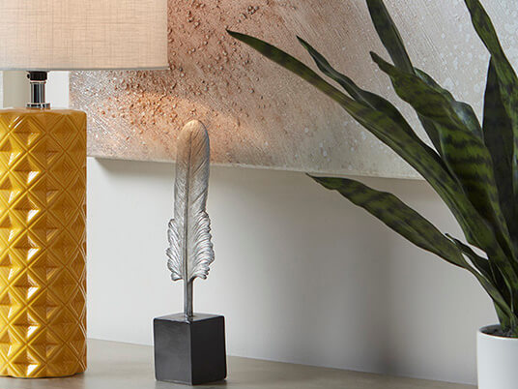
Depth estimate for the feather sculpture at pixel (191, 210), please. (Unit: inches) 96.2 inches
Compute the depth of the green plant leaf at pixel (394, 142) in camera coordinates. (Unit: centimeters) 213.8 centimeters
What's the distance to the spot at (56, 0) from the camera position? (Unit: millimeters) 2398 millimeters
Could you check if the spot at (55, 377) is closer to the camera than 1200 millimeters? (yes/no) no
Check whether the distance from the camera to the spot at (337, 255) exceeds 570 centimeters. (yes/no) no
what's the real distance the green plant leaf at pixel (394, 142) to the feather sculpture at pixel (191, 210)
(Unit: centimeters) 39.2 centimeters
